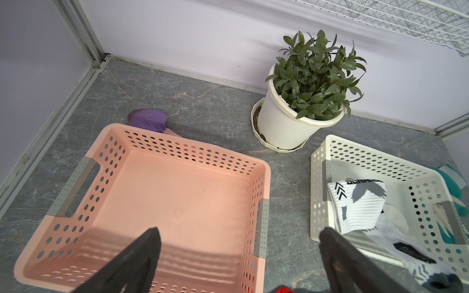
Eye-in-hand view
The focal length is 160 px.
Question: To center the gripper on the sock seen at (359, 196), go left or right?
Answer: right

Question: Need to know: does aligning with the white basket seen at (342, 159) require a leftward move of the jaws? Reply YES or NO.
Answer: NO

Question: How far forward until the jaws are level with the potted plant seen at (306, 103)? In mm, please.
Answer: 235 mm

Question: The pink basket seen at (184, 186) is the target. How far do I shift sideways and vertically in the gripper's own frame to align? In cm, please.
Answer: left: 11 cm; down: 14 cm

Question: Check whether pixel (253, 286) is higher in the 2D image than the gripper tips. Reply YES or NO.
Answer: NO

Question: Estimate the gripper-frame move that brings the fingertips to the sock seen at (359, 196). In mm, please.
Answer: right: 239 mm; down: 143 mm; forward: 181 mm

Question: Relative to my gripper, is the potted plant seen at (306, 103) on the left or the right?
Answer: right

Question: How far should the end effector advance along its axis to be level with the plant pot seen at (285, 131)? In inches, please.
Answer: 10 in

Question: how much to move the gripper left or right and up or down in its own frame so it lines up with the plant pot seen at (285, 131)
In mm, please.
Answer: right: 106 mm; down: 49 mm

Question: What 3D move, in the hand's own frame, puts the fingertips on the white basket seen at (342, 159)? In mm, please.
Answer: right: 283 mm; down: 143 mm; forward: 311 mm

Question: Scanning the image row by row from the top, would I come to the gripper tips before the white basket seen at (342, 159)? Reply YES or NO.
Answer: NO

